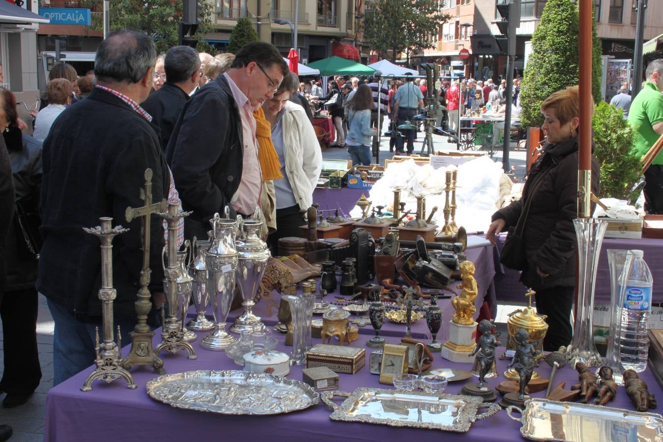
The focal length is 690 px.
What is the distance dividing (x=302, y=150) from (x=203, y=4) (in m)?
28.0

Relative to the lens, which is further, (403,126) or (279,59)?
(403,126)

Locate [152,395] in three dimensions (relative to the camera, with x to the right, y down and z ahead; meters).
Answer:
(-0.49, 0.48, 1.90)

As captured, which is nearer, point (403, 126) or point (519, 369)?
point (519, 369)

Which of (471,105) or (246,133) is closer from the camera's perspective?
(246,133)

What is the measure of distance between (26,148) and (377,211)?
1985 mm

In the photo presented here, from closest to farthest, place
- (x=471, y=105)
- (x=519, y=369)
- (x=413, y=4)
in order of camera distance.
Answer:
(x=519, y=369) → (x=471, y=105) → (x=413, y=4)

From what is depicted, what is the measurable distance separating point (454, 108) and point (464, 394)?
18.6 meters

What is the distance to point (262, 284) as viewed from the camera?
9.43 ft

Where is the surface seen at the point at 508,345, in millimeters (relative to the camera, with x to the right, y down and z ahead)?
(594, 416, 2320)

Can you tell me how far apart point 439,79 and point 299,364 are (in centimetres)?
1849

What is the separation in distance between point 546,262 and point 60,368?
86.4 inches

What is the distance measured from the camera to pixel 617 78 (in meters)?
21.5

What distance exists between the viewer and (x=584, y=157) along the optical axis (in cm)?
210

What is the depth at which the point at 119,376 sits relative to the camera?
1.99 m

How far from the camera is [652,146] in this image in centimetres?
626

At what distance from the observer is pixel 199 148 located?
310 centimetres

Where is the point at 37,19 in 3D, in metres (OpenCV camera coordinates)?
(-6.15, -4.21, 14.48)

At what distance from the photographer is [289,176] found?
166 inches

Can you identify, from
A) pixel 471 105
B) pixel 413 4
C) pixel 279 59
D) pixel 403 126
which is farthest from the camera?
pixel 413 4

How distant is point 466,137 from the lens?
1603 centimetres

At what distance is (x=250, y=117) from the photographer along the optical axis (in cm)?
343

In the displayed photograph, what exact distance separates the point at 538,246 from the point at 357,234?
3.01 feet
